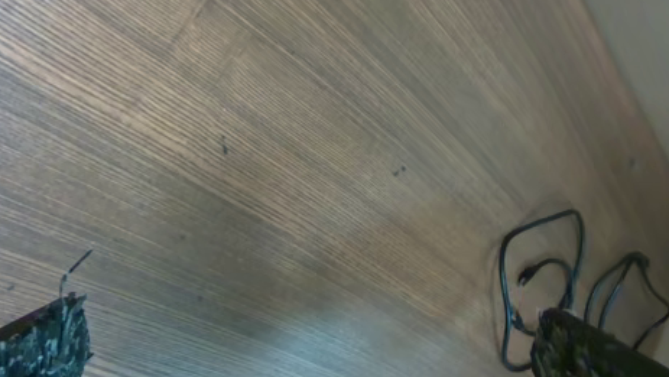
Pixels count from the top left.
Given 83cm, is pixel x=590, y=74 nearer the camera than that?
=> Yes
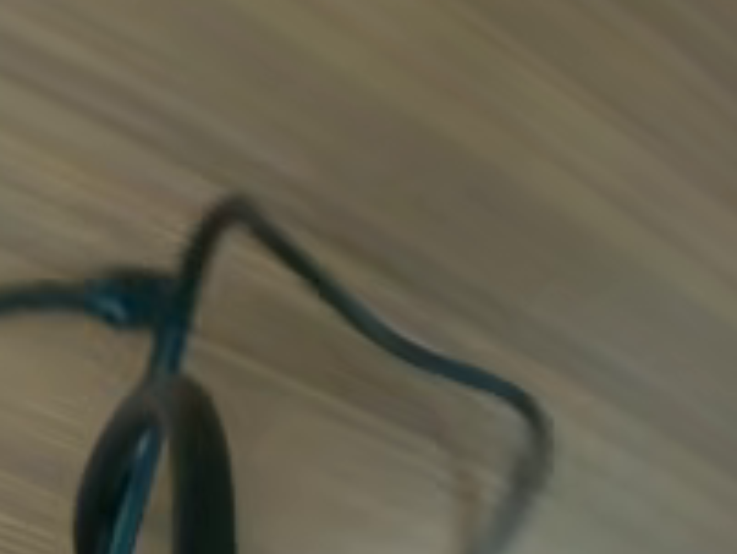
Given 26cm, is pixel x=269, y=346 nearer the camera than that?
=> No
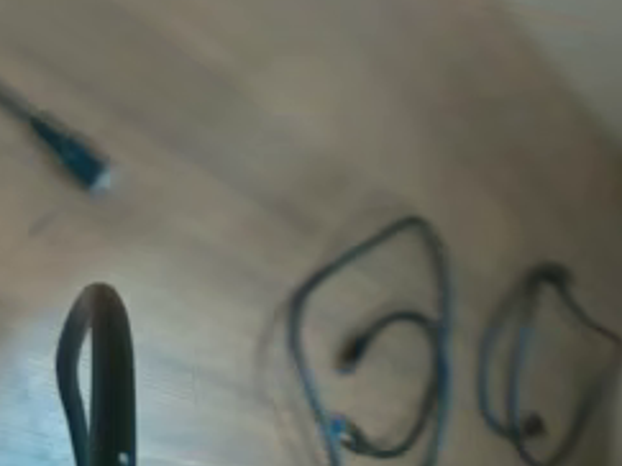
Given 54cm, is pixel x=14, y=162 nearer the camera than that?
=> Yes
